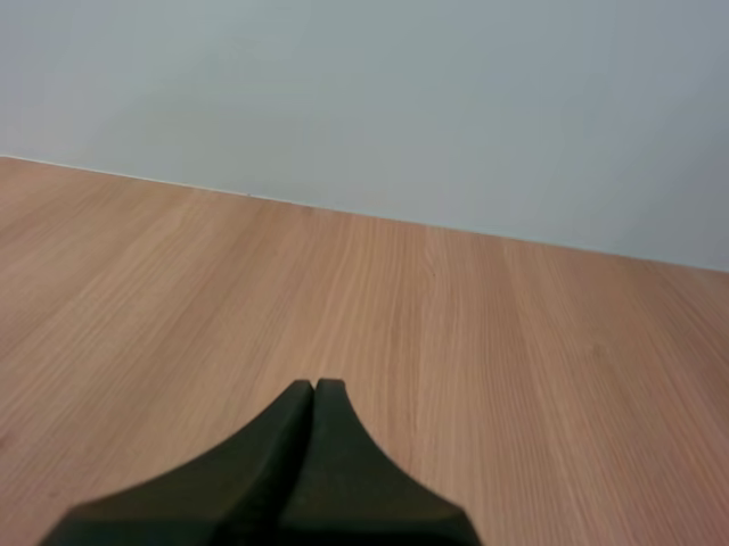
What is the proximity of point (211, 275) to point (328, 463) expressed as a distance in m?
0.330

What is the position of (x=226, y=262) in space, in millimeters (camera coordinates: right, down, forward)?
(-126, -14, 393)

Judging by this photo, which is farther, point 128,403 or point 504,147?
point 504,147

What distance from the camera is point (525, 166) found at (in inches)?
17.36

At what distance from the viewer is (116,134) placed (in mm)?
478

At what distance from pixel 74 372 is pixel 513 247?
404mm

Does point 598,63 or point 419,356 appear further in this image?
point 598,63

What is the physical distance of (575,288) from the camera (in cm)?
42.1

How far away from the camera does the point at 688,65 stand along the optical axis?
0.373 m

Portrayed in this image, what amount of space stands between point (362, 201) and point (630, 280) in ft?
0.945

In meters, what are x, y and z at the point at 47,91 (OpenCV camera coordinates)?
(-0.336, -0.196, 0.460)

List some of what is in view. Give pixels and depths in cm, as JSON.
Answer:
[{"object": "bare tabletop", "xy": [456, 341], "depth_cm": 34.3}]

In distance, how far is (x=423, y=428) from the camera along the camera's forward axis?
27.5 cm

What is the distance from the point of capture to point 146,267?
1.226ft

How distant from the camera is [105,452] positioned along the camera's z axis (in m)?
0.239

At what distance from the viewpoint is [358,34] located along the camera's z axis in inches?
15.36

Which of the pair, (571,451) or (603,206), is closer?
(571,451)

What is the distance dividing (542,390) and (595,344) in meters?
0.083
